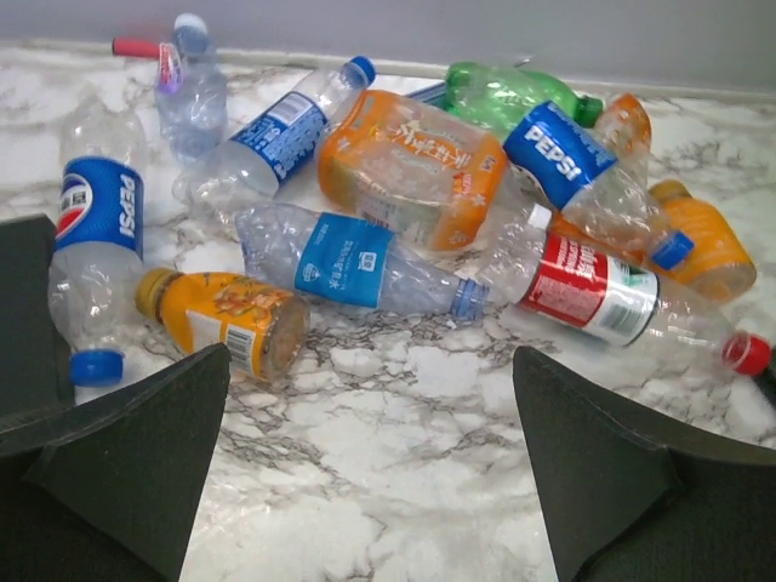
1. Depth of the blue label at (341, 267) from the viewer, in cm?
about 35.0 centimeters
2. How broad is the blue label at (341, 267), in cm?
about 6.0 centimeters
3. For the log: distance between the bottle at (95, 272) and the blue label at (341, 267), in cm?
about 17.2 centimeters
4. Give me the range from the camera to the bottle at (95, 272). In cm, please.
about 33.0 centimeters
